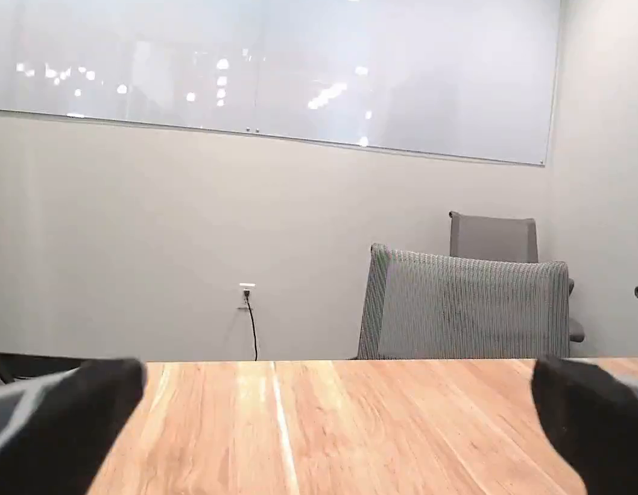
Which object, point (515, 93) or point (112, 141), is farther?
point (515, 93)

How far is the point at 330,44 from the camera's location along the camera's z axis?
268.2 centimetres

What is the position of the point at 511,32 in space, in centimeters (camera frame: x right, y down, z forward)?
(95.4, -105.7, 278.0)

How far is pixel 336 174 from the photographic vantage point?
2.757m

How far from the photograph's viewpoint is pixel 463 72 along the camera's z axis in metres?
2.773

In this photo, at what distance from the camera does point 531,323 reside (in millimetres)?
1252

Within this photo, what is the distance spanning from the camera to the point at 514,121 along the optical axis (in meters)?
2.832

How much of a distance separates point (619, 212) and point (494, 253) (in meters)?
0.615

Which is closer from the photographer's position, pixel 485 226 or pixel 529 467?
pixel 529 467

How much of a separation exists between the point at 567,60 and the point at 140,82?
2036 millimetres

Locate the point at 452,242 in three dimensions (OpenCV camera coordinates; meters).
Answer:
(0.627, -0.018, 2.719)

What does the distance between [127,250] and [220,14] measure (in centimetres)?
115.9

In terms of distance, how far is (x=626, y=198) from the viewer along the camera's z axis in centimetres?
225.1

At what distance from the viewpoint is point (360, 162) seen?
2.765 meters

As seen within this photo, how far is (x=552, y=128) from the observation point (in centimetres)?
283.1

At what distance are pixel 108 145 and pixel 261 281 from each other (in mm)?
935

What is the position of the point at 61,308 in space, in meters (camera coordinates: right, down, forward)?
(-1.183, 0.286, 2.683)

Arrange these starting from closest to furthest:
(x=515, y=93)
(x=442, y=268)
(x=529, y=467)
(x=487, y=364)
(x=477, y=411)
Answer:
(x=529, y=467), (x=477, y=411), (x=487, y=364), (x=442, y=268), (x=515, y=93)

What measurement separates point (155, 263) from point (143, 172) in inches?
16.58

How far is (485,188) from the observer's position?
2.852 metres

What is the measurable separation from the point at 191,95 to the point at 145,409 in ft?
6.955

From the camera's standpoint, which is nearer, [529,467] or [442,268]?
[529,467]

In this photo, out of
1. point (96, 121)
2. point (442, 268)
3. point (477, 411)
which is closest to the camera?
point (477, 411)
